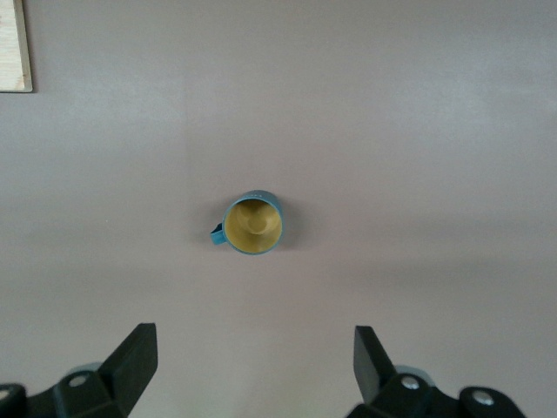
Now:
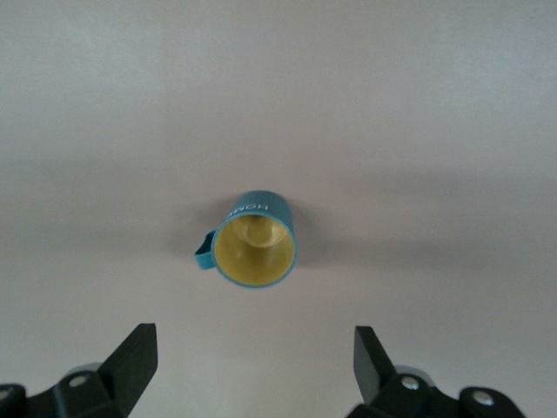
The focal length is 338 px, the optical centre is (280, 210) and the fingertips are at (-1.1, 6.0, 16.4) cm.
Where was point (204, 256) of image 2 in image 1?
[217, 233]
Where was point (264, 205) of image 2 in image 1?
[259, 194]
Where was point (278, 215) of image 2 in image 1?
[269, 200]
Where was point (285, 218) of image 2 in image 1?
[274, 205]
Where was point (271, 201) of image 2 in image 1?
[264, 194]
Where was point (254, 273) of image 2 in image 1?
[254, 246]
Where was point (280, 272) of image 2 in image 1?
[273, 243]
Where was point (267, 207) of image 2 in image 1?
[261, 195]
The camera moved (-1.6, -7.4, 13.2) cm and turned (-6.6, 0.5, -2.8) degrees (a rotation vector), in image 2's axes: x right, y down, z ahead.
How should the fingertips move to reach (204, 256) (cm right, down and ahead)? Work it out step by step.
Match in image 1: (217, 233)
Lens distortion: small
Without the rotation = (217, 233) rotated by (6.6, -0.5, 2.8) degrees = (214, 191)
Shift in y = 191 - 256 = -65 px
Pixels from centre = 191 - 210 = -19 px
Depth = (focal length * move down - pixels from centre * move ahead) / shift = (338 * (-7.4) - (-19) * 13.2) / (-65) = (-2501.2 - (-250.8)) / (-65) = -2250.4 / (-65) = 34.6 cm
Right of the camera = (x - centre x) * depth / focal length = (204 - 280) * 34.6 / 338 = -7.8 cm
Down from the camera = (y - centre y) * depth / focal length = (256 - 210) * 34.6 / 338 = 4.7 cm
From the fingertips = (right, down, depth) - fingertips = (-7.8, 4.7, 34.6) - (-1.1, 6.0, 16.4) = (-6.7, -1.3, 18.2) cm
If I closed now, would that point be between the fingertips? no
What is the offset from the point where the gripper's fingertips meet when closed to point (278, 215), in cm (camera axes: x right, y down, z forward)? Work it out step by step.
Match in image 1: (269, 200)
Lens distortion: small
Without the rotation = (269, 200) rotated by (6.6, -0.5, 2.8) degrees = (267, 160)
Shift in y = 160 - 215 = -55 px
Pixels from centre = 160 - 210 = -50 px
Depth = (focal length * move down - pixels from centre * move ahead) / shift = (338 * (-7.4) - (-50) * 13.2) / (-55) = (-2501.2 - (-660)) / (-55) = -1841.2 / (-55) = 33.5 cm
Right of the camera = (x - centre x) * depth / focal length = (278 - 280) * 33.5 / 338 = -0.2 cm
Down from the camera = (y - centre y) * depth / focal length = (215 - 210) * 33.5 / 338 = 0.5 cm
From the fingertips = (right, down, depth) - fingertips = (-0.2, 0.5, 33.5) - (-1.1, 6.0, 16.4) = (0.9, -5.5, 17.1) cm
If I closed now, would that point be between the fingertips? no
